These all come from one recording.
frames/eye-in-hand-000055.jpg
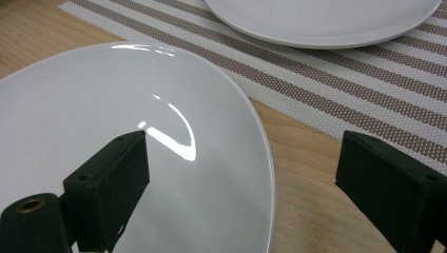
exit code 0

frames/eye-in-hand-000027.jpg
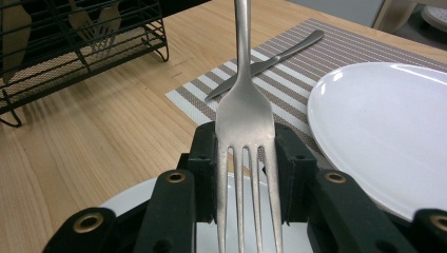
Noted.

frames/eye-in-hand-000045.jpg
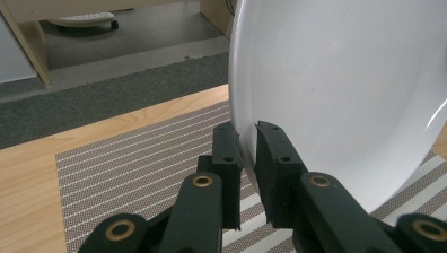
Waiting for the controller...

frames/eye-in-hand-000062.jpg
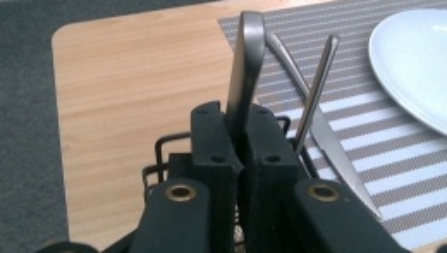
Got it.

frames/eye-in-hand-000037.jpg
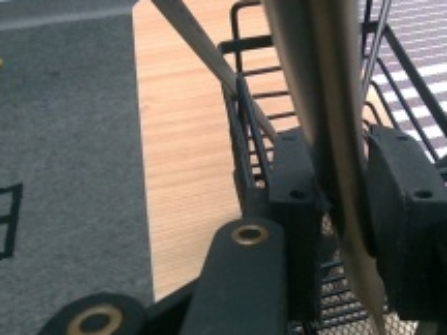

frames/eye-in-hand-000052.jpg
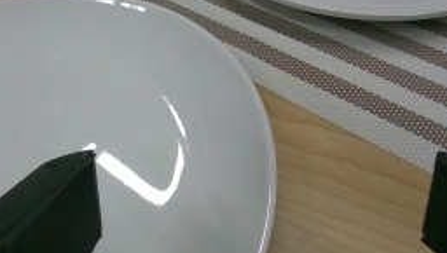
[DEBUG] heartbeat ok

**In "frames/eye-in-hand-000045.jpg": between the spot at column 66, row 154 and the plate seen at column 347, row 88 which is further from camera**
spot at column 66, row 154

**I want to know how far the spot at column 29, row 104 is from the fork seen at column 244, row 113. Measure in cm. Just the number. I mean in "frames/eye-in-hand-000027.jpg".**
29.9

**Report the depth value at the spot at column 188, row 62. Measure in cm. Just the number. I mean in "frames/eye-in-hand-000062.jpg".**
39.8

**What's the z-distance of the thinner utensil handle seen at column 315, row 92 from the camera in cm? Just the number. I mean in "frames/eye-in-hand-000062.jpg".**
17.3

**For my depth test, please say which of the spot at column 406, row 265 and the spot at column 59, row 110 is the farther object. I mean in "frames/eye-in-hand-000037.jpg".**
spot at column 59, row 110

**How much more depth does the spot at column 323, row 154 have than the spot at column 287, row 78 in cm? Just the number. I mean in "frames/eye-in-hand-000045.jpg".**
3.3

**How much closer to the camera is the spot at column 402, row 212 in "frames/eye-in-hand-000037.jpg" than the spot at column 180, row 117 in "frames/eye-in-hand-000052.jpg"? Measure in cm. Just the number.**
8.4

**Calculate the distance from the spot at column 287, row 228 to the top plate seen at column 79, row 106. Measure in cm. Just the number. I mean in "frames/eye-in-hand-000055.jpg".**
15.4

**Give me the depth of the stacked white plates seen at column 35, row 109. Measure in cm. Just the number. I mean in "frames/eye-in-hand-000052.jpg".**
17.1

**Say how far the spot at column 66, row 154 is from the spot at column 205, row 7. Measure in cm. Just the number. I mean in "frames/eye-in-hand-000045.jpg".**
185.7

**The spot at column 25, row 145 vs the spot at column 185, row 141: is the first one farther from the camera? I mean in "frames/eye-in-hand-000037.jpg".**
yes

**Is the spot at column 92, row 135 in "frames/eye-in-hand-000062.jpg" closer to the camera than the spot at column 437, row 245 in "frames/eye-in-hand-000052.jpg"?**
no

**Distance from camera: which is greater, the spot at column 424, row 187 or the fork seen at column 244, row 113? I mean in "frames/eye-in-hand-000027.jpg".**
spot at column 424, row 187

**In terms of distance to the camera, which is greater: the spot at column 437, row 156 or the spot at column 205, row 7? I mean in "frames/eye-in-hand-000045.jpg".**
spot at column 205, row 7

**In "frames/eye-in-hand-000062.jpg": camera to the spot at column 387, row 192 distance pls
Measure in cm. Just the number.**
33.2

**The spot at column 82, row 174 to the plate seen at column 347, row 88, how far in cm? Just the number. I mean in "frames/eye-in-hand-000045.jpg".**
27.9

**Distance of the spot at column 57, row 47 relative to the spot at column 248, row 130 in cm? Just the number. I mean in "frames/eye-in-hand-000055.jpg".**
20.2

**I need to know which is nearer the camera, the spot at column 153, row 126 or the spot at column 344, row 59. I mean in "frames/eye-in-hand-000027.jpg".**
spot at column 153, row 126

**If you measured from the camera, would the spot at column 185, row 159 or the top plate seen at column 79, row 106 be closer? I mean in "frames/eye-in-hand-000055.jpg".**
spot at column 185, row 159

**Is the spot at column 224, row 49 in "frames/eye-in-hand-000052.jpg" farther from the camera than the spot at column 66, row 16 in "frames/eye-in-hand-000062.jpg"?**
no

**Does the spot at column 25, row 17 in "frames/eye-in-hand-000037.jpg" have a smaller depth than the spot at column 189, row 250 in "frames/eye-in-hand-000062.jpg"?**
no

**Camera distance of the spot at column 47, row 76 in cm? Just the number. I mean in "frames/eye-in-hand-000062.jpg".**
112.0

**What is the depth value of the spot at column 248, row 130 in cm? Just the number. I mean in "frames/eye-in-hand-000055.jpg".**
12.1

